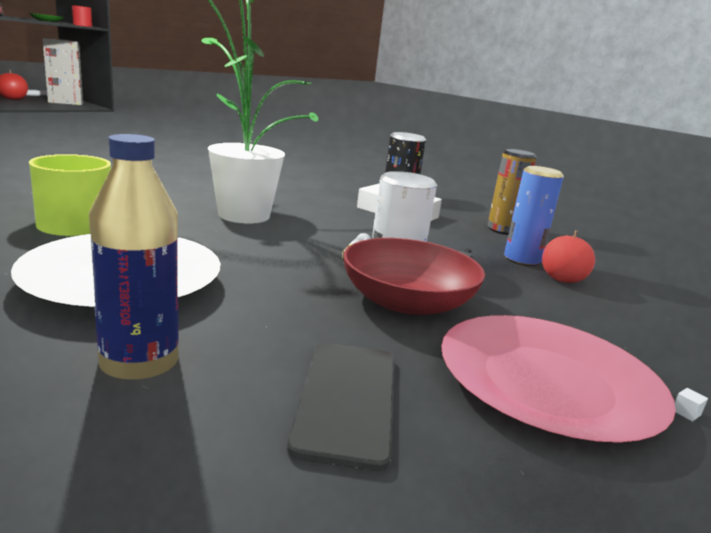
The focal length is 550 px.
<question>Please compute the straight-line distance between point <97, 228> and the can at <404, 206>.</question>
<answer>15.5 in</answer>
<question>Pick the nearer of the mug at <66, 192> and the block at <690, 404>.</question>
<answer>The block</answer>
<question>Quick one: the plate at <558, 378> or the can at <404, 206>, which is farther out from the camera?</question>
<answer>The can</answer>
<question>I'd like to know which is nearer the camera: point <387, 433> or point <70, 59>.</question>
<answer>Point <387, 433></answer>
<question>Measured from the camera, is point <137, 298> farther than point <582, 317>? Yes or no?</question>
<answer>No</answer>
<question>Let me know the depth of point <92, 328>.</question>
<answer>19.3 in</answer>
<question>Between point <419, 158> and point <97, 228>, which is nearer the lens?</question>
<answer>Point <97, 228></answer>
